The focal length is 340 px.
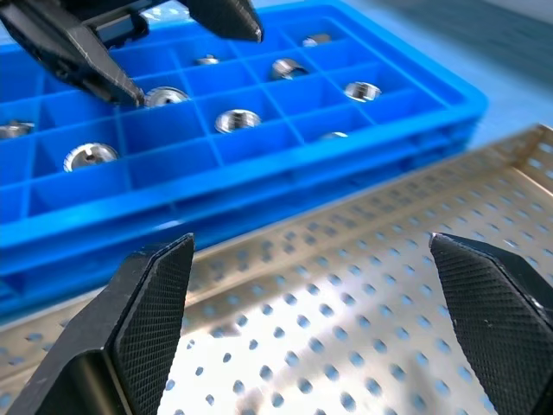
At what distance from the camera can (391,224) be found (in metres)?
0.22

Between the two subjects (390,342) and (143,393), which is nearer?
(143,393)

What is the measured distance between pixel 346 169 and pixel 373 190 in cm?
2.0

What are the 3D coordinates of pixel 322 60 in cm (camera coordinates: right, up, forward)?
(4.9, 13.6, 31.6)

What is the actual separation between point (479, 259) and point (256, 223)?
139 millimetres

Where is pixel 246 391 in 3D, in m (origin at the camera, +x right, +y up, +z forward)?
(-0.011, -0.087, 0.160)

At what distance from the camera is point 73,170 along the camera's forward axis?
0.657ft

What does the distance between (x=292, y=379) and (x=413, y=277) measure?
0.301ft

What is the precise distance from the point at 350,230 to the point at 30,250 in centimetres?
17.2

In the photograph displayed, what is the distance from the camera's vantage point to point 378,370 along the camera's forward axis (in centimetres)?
16.6

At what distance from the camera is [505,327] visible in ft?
0.23

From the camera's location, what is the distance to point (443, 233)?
221 millimetres

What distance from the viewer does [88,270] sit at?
17.7cm

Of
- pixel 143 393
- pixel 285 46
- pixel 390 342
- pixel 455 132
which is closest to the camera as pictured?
pixel 143 393

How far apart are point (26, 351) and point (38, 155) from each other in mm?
128

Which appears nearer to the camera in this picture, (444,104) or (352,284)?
(352,284)

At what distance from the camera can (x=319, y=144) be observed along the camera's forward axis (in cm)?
19.1

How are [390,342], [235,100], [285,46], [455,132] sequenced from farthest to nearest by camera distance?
1. [285,46]
2. [235,100]
3. [455,132]
4. [390,342]

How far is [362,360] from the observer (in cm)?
16.9

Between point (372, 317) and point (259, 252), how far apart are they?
0.233 ft

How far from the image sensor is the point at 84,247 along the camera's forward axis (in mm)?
163

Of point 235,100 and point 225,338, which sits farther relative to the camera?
point 235,100

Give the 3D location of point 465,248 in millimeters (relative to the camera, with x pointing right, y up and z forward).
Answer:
(50, -11, 85)
